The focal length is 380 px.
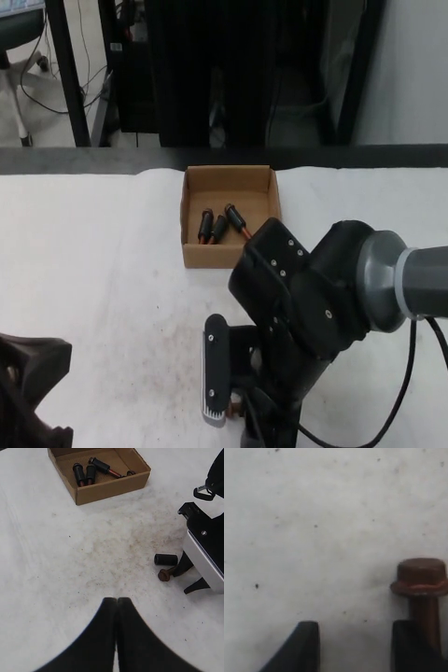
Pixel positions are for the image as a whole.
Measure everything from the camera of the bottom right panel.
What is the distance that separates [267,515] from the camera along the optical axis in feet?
0.415

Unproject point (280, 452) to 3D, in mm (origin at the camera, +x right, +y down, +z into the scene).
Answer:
(-18, -36, 124)

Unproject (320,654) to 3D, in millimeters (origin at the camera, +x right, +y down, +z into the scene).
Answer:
(-5, 33, 132)

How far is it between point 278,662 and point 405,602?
0.056 m

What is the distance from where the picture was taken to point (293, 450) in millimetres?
124

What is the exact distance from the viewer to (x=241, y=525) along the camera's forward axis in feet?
0.416

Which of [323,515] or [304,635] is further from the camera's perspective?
[323,515]

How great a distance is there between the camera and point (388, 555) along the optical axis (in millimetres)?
129

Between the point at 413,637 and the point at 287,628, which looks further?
the point at 287,628

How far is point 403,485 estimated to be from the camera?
0.413ft

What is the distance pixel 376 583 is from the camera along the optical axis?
130mm

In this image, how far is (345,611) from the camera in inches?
5.15

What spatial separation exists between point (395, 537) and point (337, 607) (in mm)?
31

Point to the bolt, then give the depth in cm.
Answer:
(423,584), 11.5 cm

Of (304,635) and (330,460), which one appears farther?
(330,460)

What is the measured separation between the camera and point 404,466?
0.125 meters
